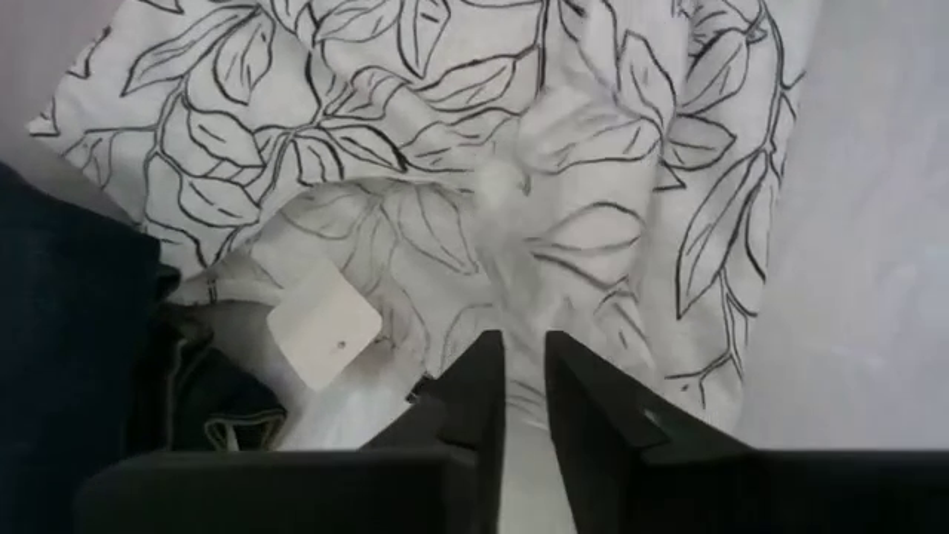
Figure out whether the leaf-print cloth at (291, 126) lies left or right of the hand. -> left
By how much should the gripper move forward to bring its tips level with the leaf-print cloth? -> about 12.2 cm
Vertical offset of the leaf-print cloth w.r.t. gripper axis, end-effector frame. -> 4.4 cm up
